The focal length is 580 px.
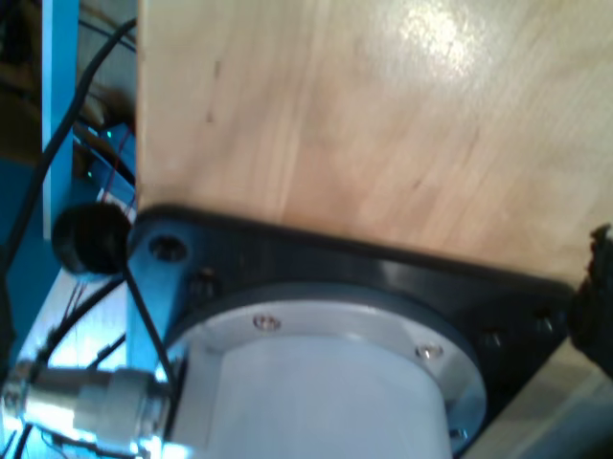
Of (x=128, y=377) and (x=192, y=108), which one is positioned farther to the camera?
(x=128, y=377)

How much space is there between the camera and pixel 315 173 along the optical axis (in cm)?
16.4

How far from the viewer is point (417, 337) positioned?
0.187 metres

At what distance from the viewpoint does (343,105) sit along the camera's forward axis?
149 mm

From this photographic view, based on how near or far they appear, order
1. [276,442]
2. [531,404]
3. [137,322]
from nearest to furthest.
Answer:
[276,442], [137,322], [531,404]

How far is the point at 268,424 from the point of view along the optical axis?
0.162 m

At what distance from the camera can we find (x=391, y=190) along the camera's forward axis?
16.6cm

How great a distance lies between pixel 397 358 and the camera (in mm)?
188

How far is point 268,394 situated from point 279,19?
0.334 feet

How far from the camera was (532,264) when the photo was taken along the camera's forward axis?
18.4 cm

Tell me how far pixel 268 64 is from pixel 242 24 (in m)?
0.011

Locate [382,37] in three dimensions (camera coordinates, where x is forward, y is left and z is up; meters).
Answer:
(0.136, -0.018, 0.046)

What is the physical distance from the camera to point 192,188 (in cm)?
17.0

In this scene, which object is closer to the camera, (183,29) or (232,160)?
(183,29)

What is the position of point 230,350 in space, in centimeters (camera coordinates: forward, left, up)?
(18.8, 2.4, -3.8)

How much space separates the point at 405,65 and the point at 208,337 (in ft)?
0.346

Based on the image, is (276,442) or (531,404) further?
(531,404)

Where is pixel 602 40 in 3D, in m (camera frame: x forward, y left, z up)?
(0.134, -0.068, 0.044)

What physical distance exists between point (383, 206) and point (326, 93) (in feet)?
0.132

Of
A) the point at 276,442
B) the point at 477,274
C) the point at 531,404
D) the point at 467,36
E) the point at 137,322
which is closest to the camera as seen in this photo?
the point at 467,36

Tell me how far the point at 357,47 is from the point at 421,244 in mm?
67

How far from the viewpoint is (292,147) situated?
158mm

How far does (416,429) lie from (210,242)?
8.3 centimetres
